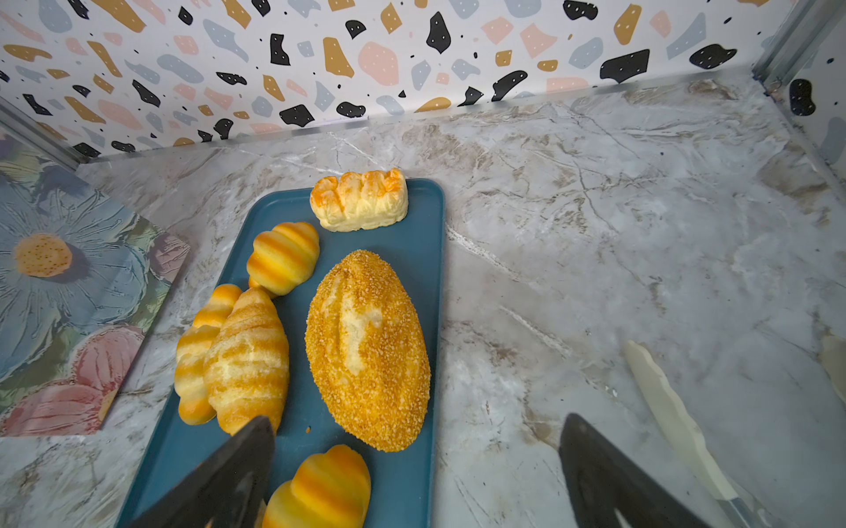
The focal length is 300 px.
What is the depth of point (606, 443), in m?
0.079
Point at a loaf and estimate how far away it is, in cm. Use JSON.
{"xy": [359, 202], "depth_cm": 32.5}
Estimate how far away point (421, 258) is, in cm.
32.2
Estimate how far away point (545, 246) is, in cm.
30.1
